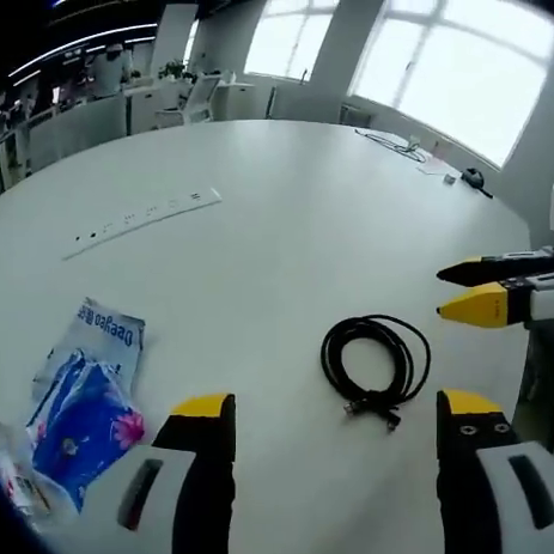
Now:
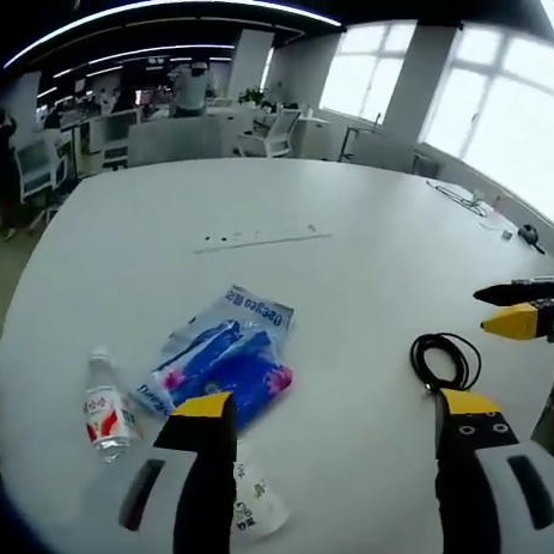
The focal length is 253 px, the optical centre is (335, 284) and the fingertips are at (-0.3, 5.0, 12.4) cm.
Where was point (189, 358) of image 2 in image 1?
[49, 406]
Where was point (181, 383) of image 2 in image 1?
[38, 444]
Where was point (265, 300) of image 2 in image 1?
[113, 313]
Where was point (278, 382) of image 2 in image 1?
[127, 433]
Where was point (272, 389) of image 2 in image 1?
[122, 443]
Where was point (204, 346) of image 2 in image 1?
[58, 389]
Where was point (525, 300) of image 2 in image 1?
[494, 280]
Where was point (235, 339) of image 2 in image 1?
[79, 376]
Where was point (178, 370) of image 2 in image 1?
[44, 423]
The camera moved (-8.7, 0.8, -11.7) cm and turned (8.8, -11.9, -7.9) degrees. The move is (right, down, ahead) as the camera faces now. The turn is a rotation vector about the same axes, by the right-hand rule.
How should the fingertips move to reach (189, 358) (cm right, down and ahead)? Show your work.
Same point in image 1: (49, 406)
Lens distortion: too large to triangulate
Depth ~ 23.8 cm
Right of the camera ~ -16.3 cm
Down from the camera ~ 8.2 cm
From the fingertips = (right, down, depth) - fingertips = (-16.3, 8.2, 23.8) - (-0.3, 5.0, 12.4) = (-16.0, 3.2, 11.4) cm
Between the fingers? no
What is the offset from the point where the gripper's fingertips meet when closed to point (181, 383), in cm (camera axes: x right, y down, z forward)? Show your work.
Same point in image 1: (38, 444)
Lens distortion: too large to triangulate
Depth ~ 19.3 cm
Right of the camera ~ -14.7 cm
Down from the camera ~ 9.4 cm
From the fingertips = (right, down, depth) - fingertips = (-14.7, 9.4, 19.3) - (-0.3, 5.0, 12.4) = (-14.4, 4.4, 6.9) cm
Between the fingers? no
